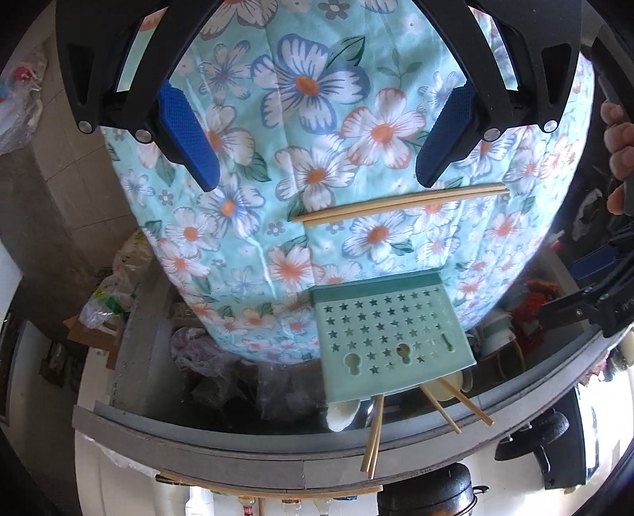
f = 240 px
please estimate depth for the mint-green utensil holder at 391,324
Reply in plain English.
The depth is 268 mm.
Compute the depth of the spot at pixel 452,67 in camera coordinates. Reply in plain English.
Maybe 121 mm.
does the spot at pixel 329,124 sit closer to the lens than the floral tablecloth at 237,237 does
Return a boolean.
true
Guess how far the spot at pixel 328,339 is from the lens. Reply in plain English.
Close to 256 mm.
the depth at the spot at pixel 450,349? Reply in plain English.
Maybe 240 mm.
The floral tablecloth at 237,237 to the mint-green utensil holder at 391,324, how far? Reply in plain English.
Somewhere around 197 mm.
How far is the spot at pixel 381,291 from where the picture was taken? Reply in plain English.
Close to 293 mm.
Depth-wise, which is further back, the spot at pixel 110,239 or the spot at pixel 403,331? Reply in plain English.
The spot at pixel 110,239, it's more distant.
